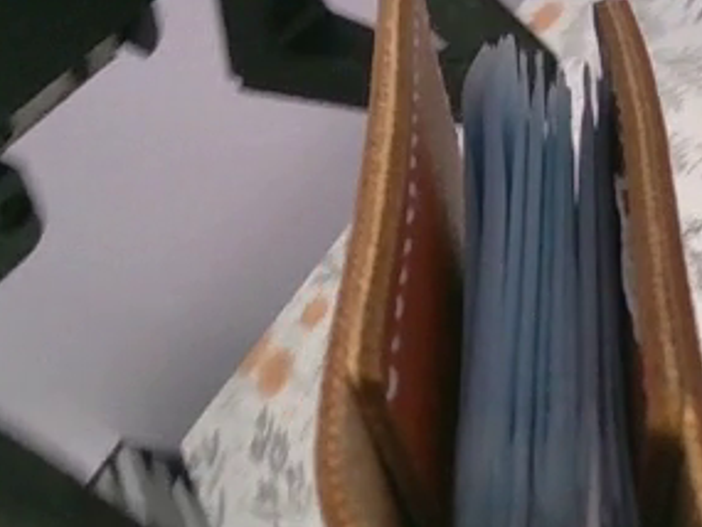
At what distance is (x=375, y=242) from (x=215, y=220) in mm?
572

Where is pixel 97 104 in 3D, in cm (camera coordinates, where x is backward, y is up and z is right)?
(-57.9, 8.2, -12.8)

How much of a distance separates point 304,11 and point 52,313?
45.5cm

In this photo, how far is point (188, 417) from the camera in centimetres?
69.1

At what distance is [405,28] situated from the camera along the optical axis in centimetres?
8.2

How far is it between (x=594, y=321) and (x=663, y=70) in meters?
0.43

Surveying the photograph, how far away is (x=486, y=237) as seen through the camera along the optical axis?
0.240 feet

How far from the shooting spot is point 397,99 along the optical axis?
76 mm

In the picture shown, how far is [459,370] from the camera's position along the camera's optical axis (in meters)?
0.07

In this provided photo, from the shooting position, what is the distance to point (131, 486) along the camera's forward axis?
25.69 inches

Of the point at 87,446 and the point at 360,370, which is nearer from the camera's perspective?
the point at 360,370

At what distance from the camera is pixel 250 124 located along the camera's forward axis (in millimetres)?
610

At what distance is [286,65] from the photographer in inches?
8.17

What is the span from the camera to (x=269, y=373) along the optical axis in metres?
0.60

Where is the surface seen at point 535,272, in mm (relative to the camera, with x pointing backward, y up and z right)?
(-68, -1, 12)

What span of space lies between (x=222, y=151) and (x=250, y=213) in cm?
4.2

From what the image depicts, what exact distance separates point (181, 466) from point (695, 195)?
38.0 centimetres

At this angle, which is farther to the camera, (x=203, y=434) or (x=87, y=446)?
(x=87, y=446)

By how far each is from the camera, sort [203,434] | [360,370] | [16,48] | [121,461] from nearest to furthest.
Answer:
[360,370] < [16,48] < [203,434] < [121,461]

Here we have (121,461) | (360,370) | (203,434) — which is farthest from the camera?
(121,461)

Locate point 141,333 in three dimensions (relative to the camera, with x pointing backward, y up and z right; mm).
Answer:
(-654, -41, -119)

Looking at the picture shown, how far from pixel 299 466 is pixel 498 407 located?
487 millimetres

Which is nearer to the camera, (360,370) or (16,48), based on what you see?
(360,370)
